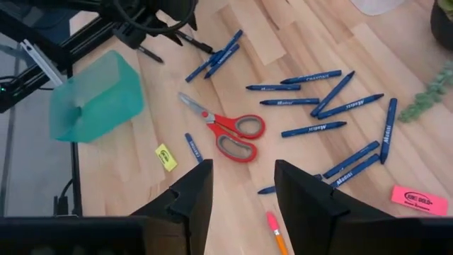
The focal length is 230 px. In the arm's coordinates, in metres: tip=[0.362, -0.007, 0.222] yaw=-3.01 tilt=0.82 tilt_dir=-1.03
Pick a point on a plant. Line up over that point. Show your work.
Plant: at (428, 98)
Spot straight below the gripper: (299, 202)
Gap right in the picture ≈ 0.168 m
Gap up in the picture ≈ 0.118 m
Picture right, in the arm's axes = (cos(yaw), sin(yaw)) = (cos(-3.01), sin(-3.01)) = (-0.991, -0.131)
Picture up, in the arm's axes = (-sin(yaw), cos(yaw)) = (0.131, -0.991)
Move = gap right * picture right + gap up * picture up = 0.168 * (-0.991, -0.131) + 0.118 * (0.131, -0.991) = (-0.151, -0.139) m
Goal = tip + move = (0.362, -0.007) + (-0.151, -0.139) = (0.211, -0.146) m
Length of the move = sqrt((-0.151)^2 + (-0.139)^2) = 0.205 m
Lined up before the move (within 0.02 m)? 0.205 >= 0.02, so no
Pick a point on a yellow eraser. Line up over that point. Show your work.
Yellow eraser: at (167, 159)
Spot straight below the gripper: (299, 202)
Gap right in the picture ≈ -0.208 m
Gap up in the picture ≈ 0.074 m
Picture right, in the arm's axes = (cos(yaw), sin(yaw)) = (cos(-3.01), sin(-3.01)) = (-0.991, -0.131)
Picture up, in the arm's axes = (-sin(yaw), cos(yaw)) = (0.131, -0.991)
Move = gap right * picture right + gap up * picture up = -0.208 * (-0.991, -0.131) + 0.074 * (0.131, -0.991) = (0.216, -0.046) m
Goal = tip + move = (0.362, -0.007) + (0.216, -0.046) = (0.578, -0.053) m
Length of the move = sqrt(0.216^2 + (-0.046)^2) = 0.221 m
Lined up before the move (within 0.02 m)? 0.221 >= 0.02, so no
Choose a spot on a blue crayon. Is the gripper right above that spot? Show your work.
Blue crayon: at (348, 77)
Spot straight below the gripper: (299, 202)
Gap right in the picture ≈ 0.088 m
Gap up in the picture ≈ 0.167 m
Picture right, in the arm's axes = (cos(yaw), sin(yaw)) = (cos(-3.01), sin(-3.01)) = (-0.991, -0.131)
Picture up, in the arm's axes = (-sin(yaw), cos(yaw)) = (0.131, -0.991)
Move = gap right * picture right + gap up * picture up = 0.088 * (-0.991, -0.131) + 0.167 * (0.131, -0.991) = (-0.065, -0.177) m
Goal = tip + move = (0.362, -0.007) + (-0.065, -0.177) = (0.297, -0.184) m
Length of the move = sqrt((-0.065)^2 + (-0.177)^2) = 0.189 m
Lined up (within 0.02 m)? 0.189 >= 0.02, so no
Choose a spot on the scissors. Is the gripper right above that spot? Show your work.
Scissors: at (236, 149)
Spot straight below the gripper: (299, 202)
Gap right in the picture ≈ -0.084 m
Gap up in the picture ≈ 0.081 m
Picture right, in the arm's axes = (cos(yaw), sin(yaw)) = (cos(-3.01), sin(-3.01)) = (-0.991, -0.131)
Picture up, in the arm's axes = (-sin(yaw), cos(yaw)) = (0.131, -0.991)
Move = gap right * picture right + gap up * picture up = -0.084 * (-0.991, -0.131) + 0.081 * (0.131, -0.991) = (0.094, -0.069) m
Goal = tip + move = (0.362, -0.007) + (0.094, -0.069) = (0.456, -0.076) m
Length of the move = sqrt(0.094^2 + (-0.069)^2) = 0.117 m
Lined up (within 0.02 m)? 0.117 >= 0.02, so no
